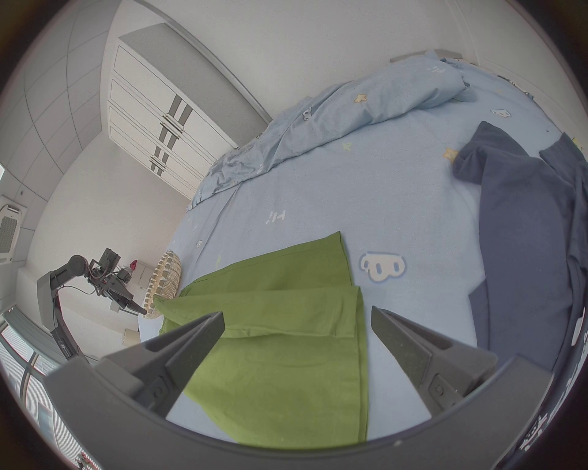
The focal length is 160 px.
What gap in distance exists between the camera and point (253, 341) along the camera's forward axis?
0.190 metres

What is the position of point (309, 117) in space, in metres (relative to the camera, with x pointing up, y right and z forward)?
(0.360, 0.050, 0.413)

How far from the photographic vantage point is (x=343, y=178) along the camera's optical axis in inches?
10.79

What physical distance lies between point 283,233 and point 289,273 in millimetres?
87

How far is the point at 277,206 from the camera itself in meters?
0.354

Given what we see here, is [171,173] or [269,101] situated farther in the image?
[171,173]

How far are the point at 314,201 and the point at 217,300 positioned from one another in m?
0.240

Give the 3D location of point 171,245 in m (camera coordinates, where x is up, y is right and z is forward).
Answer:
(-0.071, -0.861, 0.951)

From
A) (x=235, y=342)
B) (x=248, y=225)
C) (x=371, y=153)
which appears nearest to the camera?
(x=235, y=342)

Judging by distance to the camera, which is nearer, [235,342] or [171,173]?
[235,342]

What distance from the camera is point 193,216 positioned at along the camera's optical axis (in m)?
0.902

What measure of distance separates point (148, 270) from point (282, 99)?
11.491 ft

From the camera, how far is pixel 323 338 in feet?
0.507

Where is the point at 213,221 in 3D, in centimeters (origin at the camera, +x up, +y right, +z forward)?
(5.6, -31.3, 57.9)

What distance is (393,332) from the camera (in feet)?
0.207

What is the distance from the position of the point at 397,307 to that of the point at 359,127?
39.9 cm

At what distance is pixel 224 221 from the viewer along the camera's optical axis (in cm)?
50.4

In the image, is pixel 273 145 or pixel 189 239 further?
pixel 189 239

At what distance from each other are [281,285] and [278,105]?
5.246ft

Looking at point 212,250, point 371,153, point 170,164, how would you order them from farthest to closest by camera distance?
point 170,164
point 212,250
point 371,153

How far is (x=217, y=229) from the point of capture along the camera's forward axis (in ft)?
1.660

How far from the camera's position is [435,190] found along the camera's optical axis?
15.9cm

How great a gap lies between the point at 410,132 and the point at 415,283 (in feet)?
0.934
